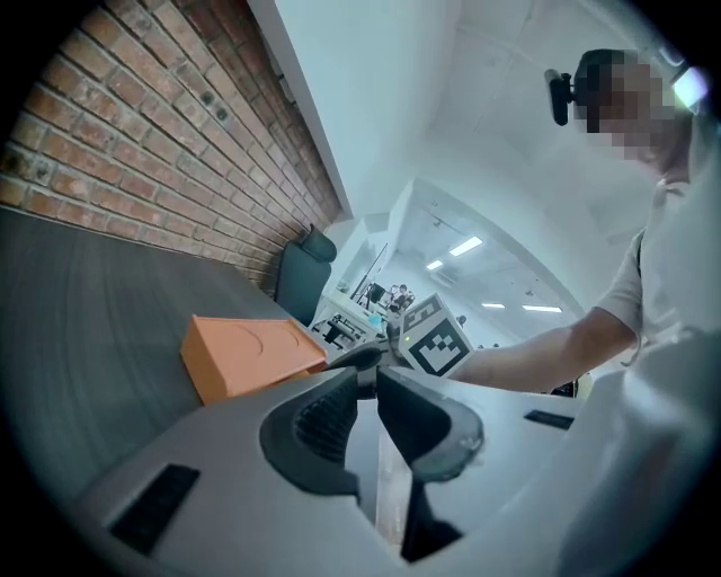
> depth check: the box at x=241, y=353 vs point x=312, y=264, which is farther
point x=312, y=264
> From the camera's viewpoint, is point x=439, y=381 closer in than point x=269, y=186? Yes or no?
yes
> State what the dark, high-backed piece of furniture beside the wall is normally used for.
Sitting on
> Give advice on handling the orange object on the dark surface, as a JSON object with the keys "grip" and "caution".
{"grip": "hold it gently by an edge or opposite sides", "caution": "avoid squeezing hard enough to bend or crack it"}
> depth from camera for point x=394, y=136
approximately 98.3cm
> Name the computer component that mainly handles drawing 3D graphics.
The GPU (graphics processor)
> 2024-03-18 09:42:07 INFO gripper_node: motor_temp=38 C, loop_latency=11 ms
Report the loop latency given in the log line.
11 ms
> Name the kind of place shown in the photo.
An office
